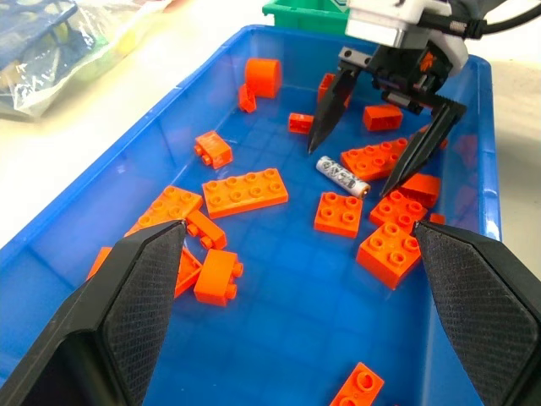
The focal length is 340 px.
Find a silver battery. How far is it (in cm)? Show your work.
Pixel: (325, 165)
Edge pixels: (318, 160), (366, 193)
Apparent size = √((366 − 318)² + (193 − 160)²) = 58 px
Real size ≈ 4.6 cm
Distance from the camera = focal length × real size ÷ apparent size = 340 × 4.6 ÷ 58 = 27.0 cm
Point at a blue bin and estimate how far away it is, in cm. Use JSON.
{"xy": [308, 316], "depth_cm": 19.8}
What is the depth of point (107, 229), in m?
0.217
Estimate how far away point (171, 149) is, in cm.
26.0
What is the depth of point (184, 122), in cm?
26.9
